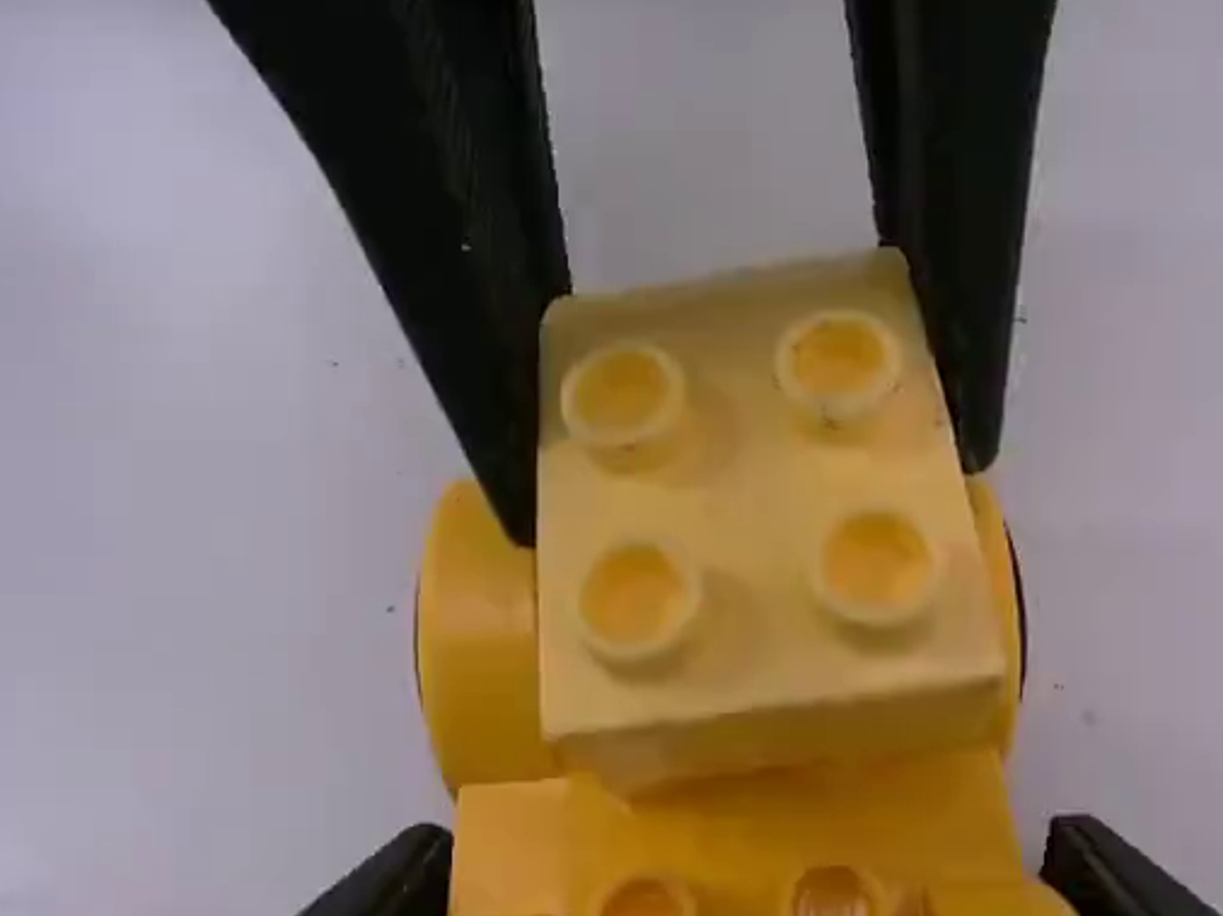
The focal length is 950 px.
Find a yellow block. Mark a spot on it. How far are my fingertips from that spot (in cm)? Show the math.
Where the fingertips would meet: at (761, 876), depth ≈ 9.5 cm
Yellow block: at (764, 595), depth ≈ 6.9 cm
Forward = object depth - fingertip depth = 6.9 - 9.5 = -2.6 cm
Right of the fingertips ≈ 0.0 cm
Down from the fingertips ≈ -3.0 cm
Straight-line distance = √(forward² + right² + down²) = √((-2.6)² + 0.0² + (-3.0)²) = 4.0 cm
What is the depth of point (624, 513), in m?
0.072
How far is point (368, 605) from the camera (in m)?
0.120
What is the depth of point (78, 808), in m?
0.107
